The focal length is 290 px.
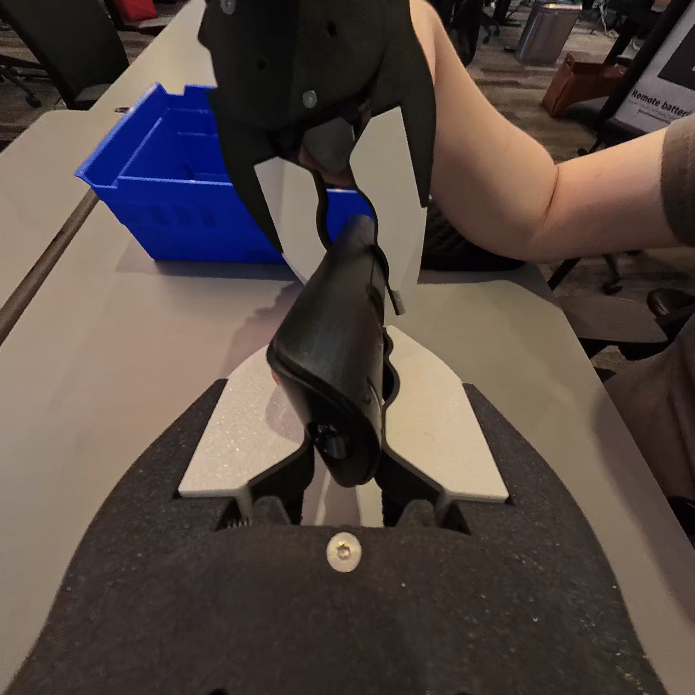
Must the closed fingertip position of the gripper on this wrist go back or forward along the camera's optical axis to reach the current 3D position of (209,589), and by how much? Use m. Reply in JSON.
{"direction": "back", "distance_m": 0.100}

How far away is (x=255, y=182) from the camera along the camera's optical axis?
0.458 feet

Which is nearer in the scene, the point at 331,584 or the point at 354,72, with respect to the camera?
the point at 331,584

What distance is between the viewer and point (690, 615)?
0.198 meters

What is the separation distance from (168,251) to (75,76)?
3.355ft

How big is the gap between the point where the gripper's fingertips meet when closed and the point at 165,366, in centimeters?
21.3

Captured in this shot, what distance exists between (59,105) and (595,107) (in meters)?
3.110

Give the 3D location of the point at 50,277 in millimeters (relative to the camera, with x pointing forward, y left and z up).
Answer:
(318, 324, 76)

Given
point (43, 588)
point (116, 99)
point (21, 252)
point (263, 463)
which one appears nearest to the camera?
point (263, 463)

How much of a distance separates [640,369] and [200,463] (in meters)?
0.521

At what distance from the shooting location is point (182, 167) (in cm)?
40.6

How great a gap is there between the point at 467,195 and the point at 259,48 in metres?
0.232

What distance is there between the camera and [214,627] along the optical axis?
1.61 inches

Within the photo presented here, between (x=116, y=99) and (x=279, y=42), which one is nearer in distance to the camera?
(x=279, y=42)

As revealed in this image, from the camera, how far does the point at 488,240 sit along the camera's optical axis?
12.75 inches

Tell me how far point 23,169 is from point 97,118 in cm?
17.4

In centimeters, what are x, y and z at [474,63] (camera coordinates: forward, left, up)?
(292.8, -127.0, 284.8)

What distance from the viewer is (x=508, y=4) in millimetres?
3434

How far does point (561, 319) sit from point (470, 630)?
0.377 metres

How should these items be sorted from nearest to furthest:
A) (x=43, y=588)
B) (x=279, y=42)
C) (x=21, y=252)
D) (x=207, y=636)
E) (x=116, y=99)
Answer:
(x=207, y=636) → (x=279, y=42) → (x=43, y=588) → (x=21, y=252) → (x=116, y=99)

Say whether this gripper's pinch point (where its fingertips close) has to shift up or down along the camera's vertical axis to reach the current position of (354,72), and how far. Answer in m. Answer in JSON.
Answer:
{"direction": "up", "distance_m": 0.100}

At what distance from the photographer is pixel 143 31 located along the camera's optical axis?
2.835 meters

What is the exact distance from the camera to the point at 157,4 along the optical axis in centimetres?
334.5

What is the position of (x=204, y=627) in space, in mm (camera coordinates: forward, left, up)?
(41, 20, -39)

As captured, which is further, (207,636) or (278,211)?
(278,211)

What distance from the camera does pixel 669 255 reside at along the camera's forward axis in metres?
1.532

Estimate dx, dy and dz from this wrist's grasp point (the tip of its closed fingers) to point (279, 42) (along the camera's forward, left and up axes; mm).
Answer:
(-31, 26, 111)
